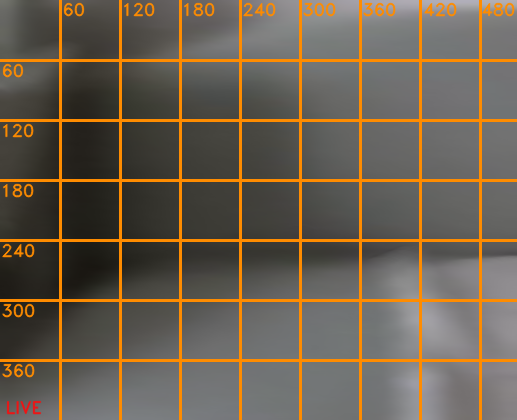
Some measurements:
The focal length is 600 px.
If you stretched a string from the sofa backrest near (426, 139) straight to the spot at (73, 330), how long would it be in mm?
407mm
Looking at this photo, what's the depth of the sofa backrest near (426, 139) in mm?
615mm
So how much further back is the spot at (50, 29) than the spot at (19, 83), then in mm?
124mm
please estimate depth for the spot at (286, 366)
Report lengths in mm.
429mm
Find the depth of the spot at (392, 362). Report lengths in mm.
411mm
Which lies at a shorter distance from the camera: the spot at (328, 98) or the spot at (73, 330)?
the spot at (73, 330)
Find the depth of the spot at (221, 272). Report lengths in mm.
618mm
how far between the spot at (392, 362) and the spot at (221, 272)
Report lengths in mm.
251mm
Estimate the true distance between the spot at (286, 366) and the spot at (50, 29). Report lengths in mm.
583mm
